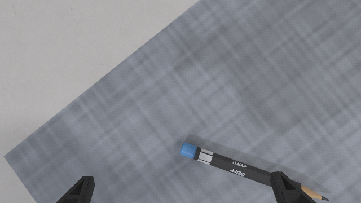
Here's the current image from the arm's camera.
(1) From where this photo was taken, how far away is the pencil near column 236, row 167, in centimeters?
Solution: Roughly 20.5 centimeters from the viewpoint.
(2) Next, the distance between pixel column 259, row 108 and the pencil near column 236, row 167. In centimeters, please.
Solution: Best guess: 4.2 centimeters.
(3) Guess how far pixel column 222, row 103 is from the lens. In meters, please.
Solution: Looks like 0.215 meters.
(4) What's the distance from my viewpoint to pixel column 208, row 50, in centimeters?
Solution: 21.7 centimeters from the camera.
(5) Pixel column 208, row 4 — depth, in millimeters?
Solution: Around 218 millimeters.
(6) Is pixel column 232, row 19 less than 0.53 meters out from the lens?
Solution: yes
